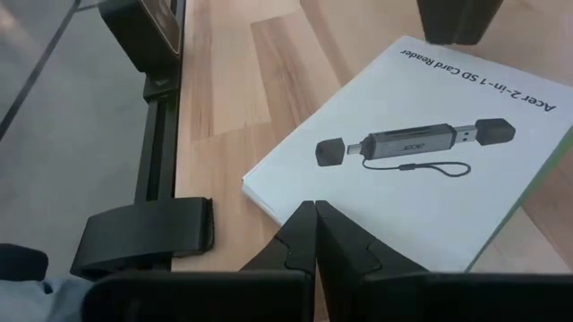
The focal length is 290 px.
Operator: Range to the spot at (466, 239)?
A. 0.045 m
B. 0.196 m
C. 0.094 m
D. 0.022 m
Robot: C.
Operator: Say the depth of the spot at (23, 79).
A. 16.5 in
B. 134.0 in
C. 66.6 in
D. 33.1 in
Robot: C.
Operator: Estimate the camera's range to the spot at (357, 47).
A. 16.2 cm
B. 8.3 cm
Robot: A.
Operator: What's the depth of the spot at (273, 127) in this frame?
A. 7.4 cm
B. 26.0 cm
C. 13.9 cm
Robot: C.
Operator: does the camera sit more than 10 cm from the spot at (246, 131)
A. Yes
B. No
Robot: A.
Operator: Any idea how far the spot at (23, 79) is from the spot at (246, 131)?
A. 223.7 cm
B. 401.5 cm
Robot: A.
